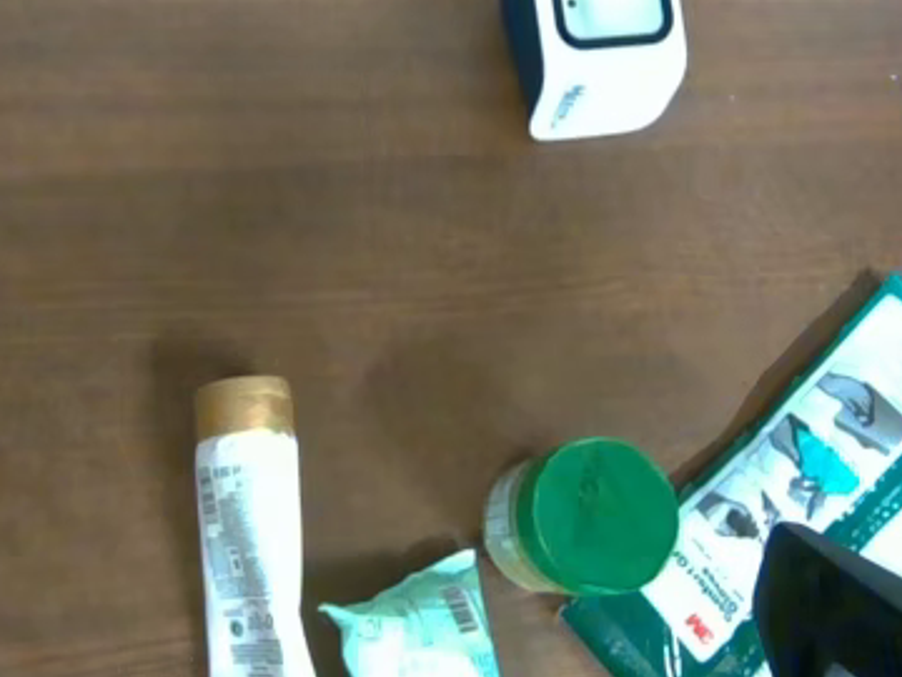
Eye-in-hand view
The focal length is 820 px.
From the fingertips, how far forward (along the gripper axis) is the tube, in centimeters? Tell me briefly.
Answer:
21.6 centimetres along the approach axis.
Find the gripper displacement, left-right and up-down in the camera view, that aligns it with the packet near (417,635). Measure in centimeters. Answer in a sentence.
Answer:
Correction is 2.5 centimetres to the right and 23.0 centimetres down.
Please estimate how far the packet near (417,635) lies ahead of the gripper tips along its pointing axis. Measure in centimeters. Tell me briefly.
Answer:
Still 18.9 centimetres.
Tell me which way, left or right, the TCP should go for the tube. Tell me briefly.
Answer:
Looks like left.
